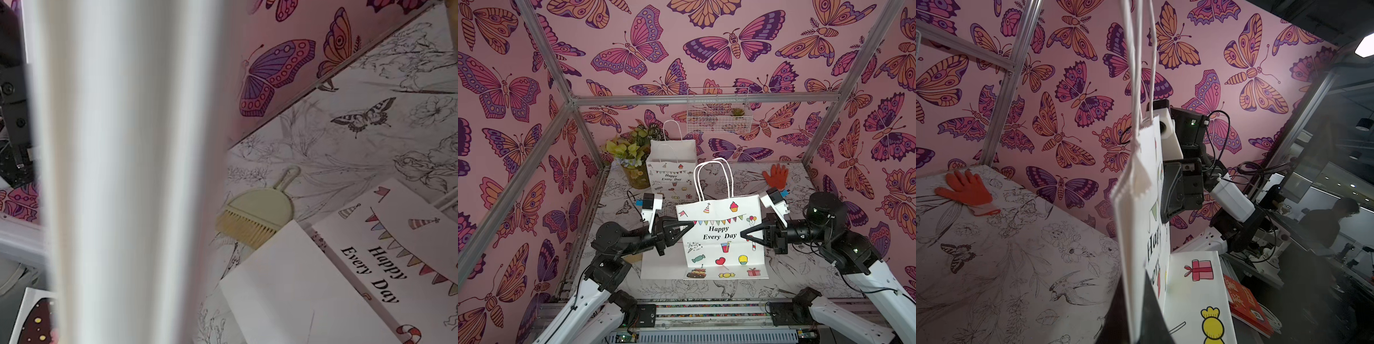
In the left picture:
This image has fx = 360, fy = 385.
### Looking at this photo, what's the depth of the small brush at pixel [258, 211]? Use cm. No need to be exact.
65 cm

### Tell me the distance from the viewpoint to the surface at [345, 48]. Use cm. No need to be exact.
91 cm

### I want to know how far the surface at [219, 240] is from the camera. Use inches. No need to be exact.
25 in

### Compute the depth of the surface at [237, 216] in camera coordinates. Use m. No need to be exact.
0.66 m

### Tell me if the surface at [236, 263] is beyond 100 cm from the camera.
No

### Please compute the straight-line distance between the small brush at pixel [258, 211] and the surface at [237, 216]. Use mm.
36 mm

